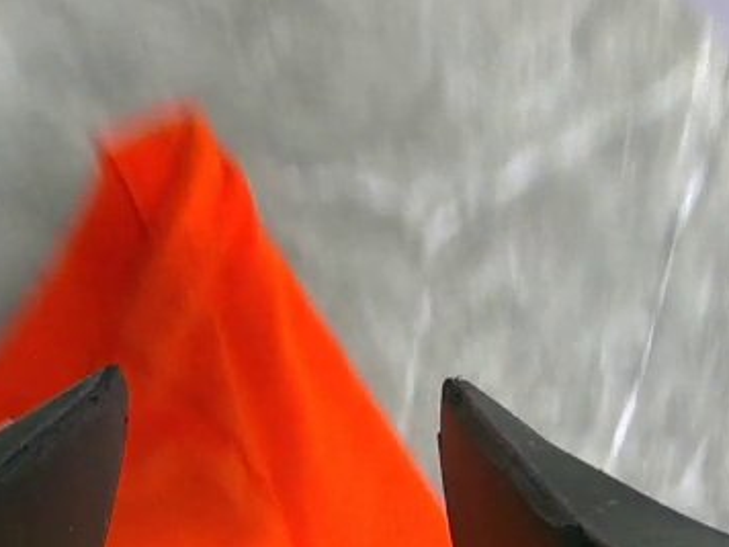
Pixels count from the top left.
From where the picture was taken, the spot at pixel <353, 255> is about 11.6 inches away.
Judging by eye, the spot at pixel <549, 44> is 13.1 inches from the camera.
In camera coordinates, the spot at pixel <576, 103> has a depth of 13.5 inches.
Judging by eye, the spot at pixel <515, 238> is 13.2 inches from the camera.
The camera depth at the spot at pixel <297, 95> is 10.9 inches.
Taking depth into account, the spot at pixel <576, 103> and the spot at pixel <414, 144> are 3.3 inches apart.
